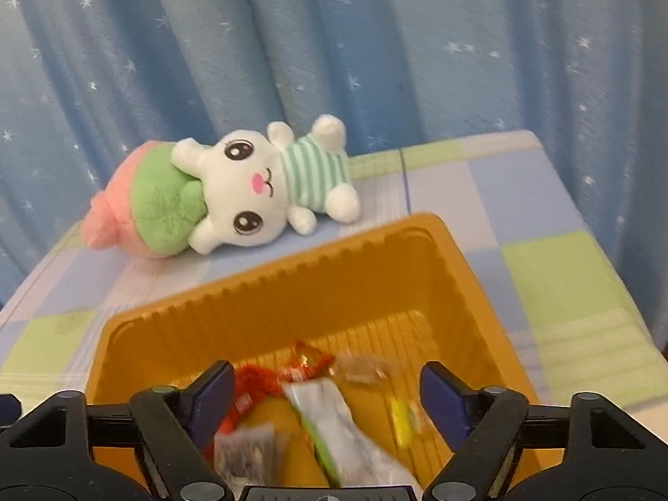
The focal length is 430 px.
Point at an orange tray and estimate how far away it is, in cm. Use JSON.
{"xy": [397, 293], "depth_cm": 31.0}
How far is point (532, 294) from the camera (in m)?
0.300
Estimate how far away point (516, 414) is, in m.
0.080
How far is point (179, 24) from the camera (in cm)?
47.7
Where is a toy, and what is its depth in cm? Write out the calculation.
Location: (260, 184)
Opposite edges: (203, 195), (347, 167)
Apparent size = sqrt((347 - 203)^2 + (195 - 167)^2) = 147 px
Real size ≈ 15.3 cm
Distance = focal length * real size / apparent size = 430 * 15.3 / 147 = 44.8 cm
